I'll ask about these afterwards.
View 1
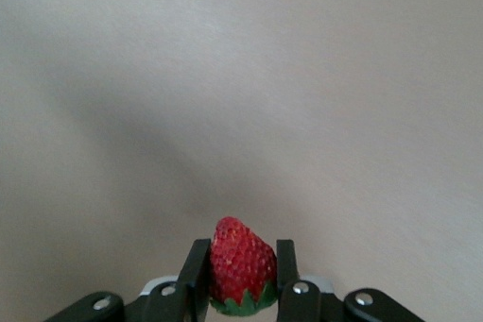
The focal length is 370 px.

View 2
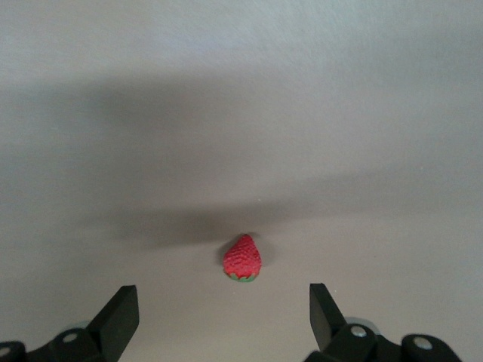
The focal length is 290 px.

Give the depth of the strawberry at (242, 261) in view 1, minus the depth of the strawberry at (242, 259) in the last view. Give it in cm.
-10.3 cm
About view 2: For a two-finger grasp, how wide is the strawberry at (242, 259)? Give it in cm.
3.2 cm
